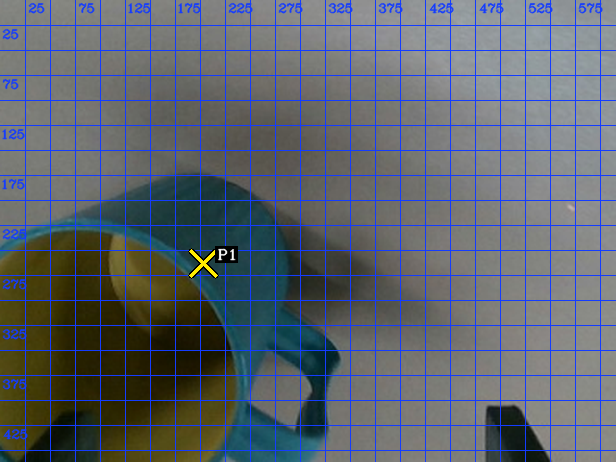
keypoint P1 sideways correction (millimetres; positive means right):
-24
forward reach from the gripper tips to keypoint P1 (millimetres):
15
